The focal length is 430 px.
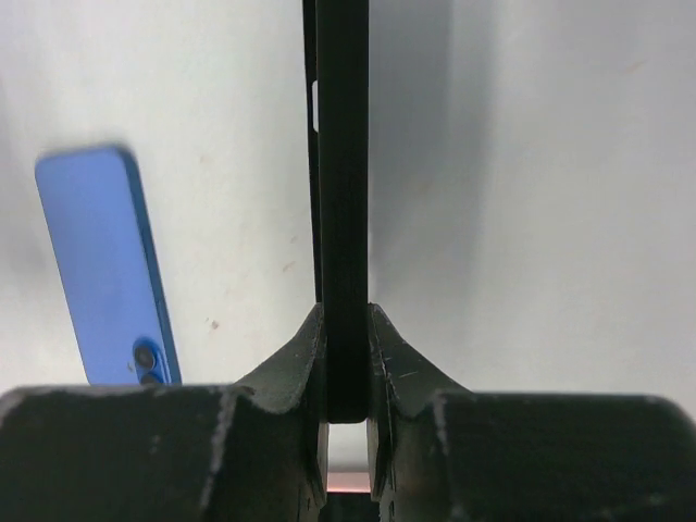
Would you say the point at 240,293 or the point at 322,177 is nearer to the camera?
the point at 322,177

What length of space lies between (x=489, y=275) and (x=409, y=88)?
0.271 feet

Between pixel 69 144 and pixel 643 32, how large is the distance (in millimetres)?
275

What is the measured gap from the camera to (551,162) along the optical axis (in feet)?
0.52

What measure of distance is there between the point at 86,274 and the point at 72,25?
0.440 feet

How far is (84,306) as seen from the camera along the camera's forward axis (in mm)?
258

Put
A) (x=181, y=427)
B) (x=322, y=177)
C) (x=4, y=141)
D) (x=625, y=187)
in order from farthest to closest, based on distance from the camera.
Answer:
(x=4, y=141), (x=625, y=187), (x=322, y=177), (x=181, y=427)

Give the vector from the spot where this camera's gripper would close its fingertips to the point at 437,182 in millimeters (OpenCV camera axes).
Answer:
(36, -50, 25)

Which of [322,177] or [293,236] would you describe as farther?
[293,236]

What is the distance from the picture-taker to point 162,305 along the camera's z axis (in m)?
0.24

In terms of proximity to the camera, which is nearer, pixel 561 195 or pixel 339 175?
pixel 339 175

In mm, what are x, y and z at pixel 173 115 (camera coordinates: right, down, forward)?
(-89, -74, 209)

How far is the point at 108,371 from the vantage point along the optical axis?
26.5 cm

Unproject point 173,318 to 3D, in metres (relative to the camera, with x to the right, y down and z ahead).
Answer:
(-0.103, 0.031, 0.242)

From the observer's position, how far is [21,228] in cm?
26.8

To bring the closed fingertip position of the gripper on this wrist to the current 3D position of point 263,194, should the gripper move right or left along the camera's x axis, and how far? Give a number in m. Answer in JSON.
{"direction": "left", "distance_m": 0.041}

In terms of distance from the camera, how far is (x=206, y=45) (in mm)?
194

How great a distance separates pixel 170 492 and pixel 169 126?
216mm

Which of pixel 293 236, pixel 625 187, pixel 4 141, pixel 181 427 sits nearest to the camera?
pixel 181 427

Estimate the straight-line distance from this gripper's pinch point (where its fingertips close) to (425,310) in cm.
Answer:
5.3

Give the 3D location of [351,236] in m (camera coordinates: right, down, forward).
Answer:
(0.000, -0.007, 0.111)

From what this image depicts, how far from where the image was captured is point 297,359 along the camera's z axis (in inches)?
3.70

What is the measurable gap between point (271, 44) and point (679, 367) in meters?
0.21

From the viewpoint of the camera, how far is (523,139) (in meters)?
0.16

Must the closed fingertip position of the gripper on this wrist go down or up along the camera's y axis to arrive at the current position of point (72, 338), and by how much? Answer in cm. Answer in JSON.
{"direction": "down", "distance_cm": 3.2}

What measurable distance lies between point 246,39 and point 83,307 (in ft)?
0.61

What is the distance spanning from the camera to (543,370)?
0.585 feet
